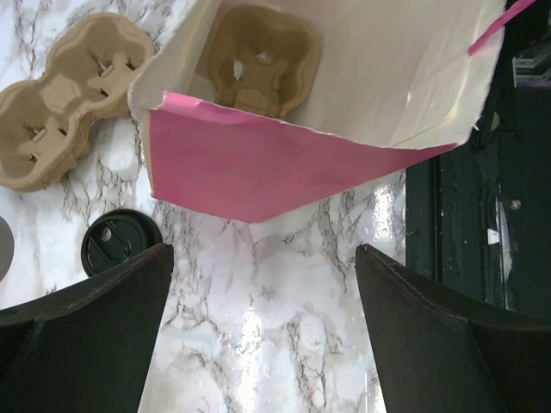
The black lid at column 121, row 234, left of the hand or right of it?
left
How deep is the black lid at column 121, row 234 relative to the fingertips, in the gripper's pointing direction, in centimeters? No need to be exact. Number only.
13
